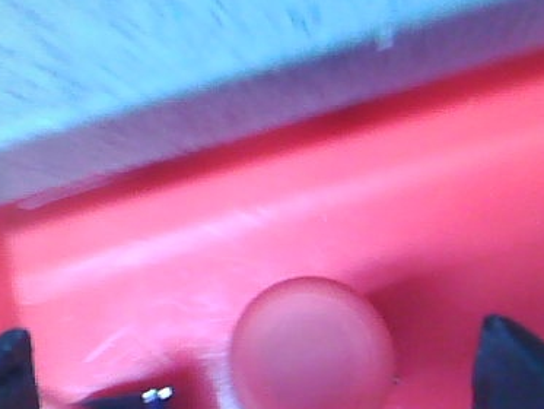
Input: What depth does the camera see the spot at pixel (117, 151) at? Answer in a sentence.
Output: The distance from the camera to the spot at pixel (117, 151) is 18.8 centimetres.
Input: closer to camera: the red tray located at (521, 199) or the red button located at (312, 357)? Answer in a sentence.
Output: When the red tray located at (521, 199) and the red button located at (312, 357) are compared by distance to the camera, the closer is the red button.
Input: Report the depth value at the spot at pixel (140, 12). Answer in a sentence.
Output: From the lens, the spot at pixel (140, 12) is about 16.6 centimetres away.
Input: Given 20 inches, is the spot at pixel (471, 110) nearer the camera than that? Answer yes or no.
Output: Yes
